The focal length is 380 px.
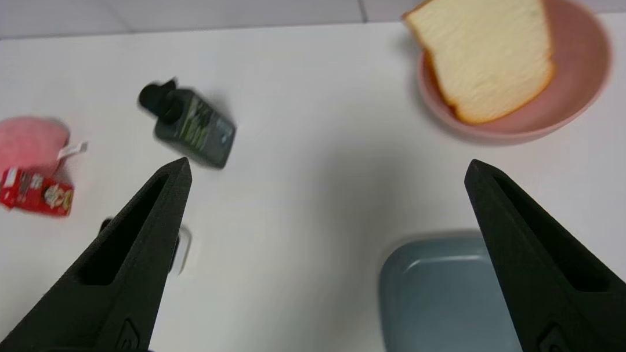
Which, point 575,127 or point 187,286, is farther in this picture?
point 187,286

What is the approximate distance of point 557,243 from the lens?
88 mm

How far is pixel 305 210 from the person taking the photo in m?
0.433

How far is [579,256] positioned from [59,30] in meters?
0.865

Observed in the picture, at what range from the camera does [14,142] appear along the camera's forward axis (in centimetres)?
53.2

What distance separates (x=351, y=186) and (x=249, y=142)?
0.501ft

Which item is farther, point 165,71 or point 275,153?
point 165,71

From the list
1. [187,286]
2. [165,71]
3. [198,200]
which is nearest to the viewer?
[187,286]

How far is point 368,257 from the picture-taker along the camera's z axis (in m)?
0.395

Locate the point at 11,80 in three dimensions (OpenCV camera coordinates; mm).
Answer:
(-593, -187, 711)

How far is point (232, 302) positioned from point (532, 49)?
40.0 centimetres

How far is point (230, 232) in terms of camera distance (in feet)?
1.484

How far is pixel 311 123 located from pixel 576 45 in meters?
0.275

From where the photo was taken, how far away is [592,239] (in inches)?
13.50

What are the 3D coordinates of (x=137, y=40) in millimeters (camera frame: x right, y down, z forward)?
(-302, -233, 636)

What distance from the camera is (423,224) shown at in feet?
1.281

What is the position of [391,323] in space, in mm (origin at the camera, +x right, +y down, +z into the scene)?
(76, 144, 364)

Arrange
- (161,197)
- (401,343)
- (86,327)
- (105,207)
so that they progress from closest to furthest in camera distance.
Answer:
(86,327) < (161,197) < (401,343) < (105,207)

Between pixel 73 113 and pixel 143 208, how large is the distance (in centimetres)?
65.1

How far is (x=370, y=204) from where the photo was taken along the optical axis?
0.414m

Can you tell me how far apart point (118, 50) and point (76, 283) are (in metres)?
0.685

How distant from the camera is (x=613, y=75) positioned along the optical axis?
388 millimetres

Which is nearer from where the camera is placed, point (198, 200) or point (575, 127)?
point (575, 127)
